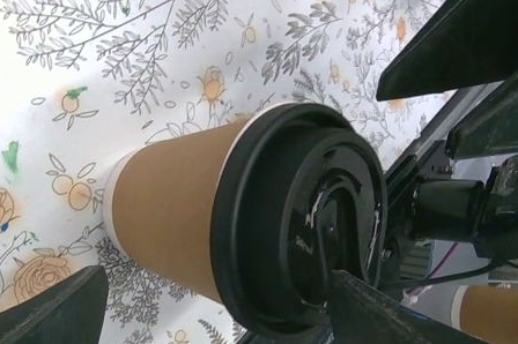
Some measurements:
Where does the black lid at column 300, row 206 sit, left or right, with respect to the gripper?
Answer: Right
For this frame, decide whether the end effector is aligned with the cup at column 241, row 209 to within 5 centimetres. (yes/no)
Answer: Yes
From where this photo was taken, how far away is the black lid at column 300, row 206? A rough figure will do. Write numbers in words.
Answer: Fourteen centimetres
